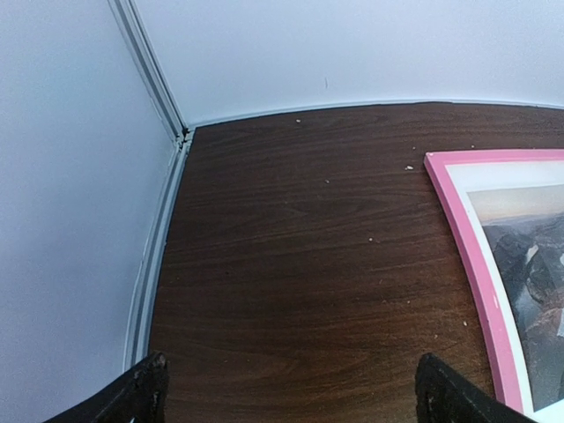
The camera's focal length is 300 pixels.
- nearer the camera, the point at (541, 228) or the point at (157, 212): the point at (541, 228)
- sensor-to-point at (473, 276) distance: 0.293 m
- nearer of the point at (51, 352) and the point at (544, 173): the point at (51, 352)
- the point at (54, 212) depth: 0.248 m
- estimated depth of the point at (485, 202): 0.354 m
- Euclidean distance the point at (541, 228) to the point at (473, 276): 0.157 m
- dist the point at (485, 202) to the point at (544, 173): 0.166 m
